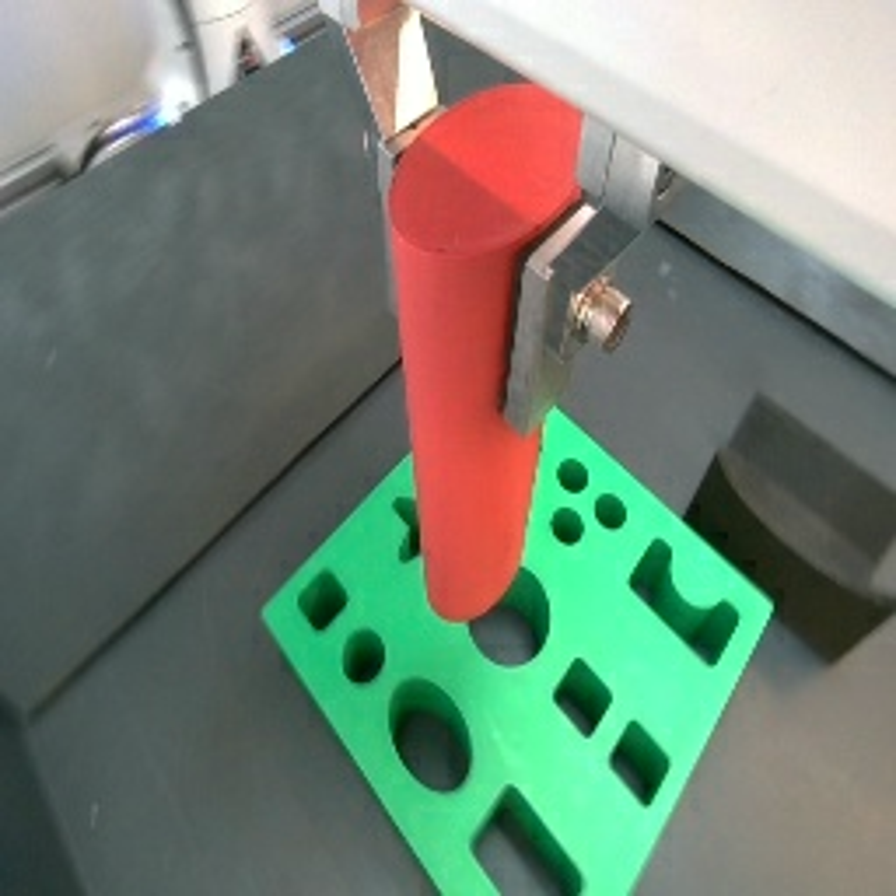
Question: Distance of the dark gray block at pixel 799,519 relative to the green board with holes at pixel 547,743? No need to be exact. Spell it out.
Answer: Two hundred fifty-four millimetres

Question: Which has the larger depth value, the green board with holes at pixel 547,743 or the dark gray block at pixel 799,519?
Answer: The dark gray block

